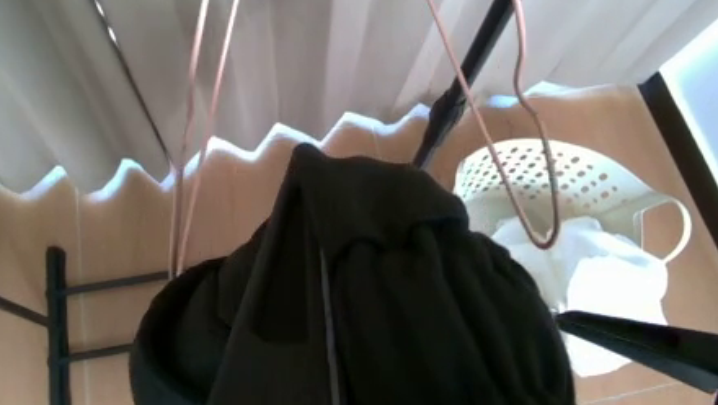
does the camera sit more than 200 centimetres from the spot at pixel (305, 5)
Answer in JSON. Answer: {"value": false}
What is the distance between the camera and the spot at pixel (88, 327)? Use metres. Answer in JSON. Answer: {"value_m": 1.219}
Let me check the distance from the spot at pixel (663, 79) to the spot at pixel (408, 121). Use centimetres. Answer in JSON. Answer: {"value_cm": 73.0}
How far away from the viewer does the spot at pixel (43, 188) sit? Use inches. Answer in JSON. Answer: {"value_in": 52.3}
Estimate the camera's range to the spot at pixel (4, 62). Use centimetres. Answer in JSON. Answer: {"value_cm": 85.2}
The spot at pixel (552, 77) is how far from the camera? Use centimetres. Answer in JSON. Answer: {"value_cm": 155.7}
